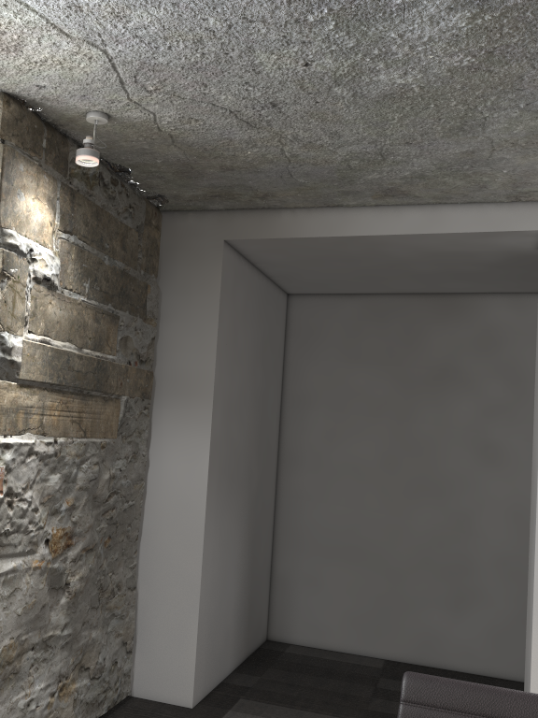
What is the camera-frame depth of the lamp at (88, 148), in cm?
264.4
